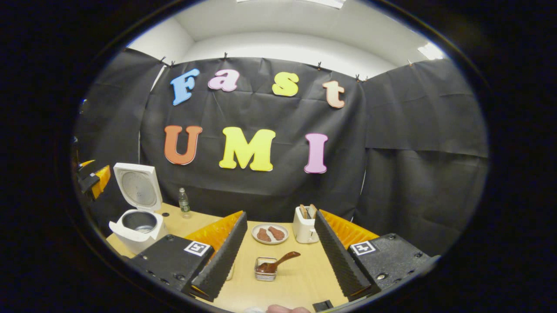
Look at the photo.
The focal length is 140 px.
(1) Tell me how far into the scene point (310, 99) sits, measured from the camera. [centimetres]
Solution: The depth is 94.4cm.
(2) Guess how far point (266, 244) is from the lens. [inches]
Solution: 22.4in from the camera.
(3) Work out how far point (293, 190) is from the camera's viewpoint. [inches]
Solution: Approximately 36.0in.
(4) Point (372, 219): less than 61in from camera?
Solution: Yes
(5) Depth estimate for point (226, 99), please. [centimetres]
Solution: 84.9cm.
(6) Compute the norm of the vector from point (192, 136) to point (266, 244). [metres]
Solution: Around 0.875m, point to point.
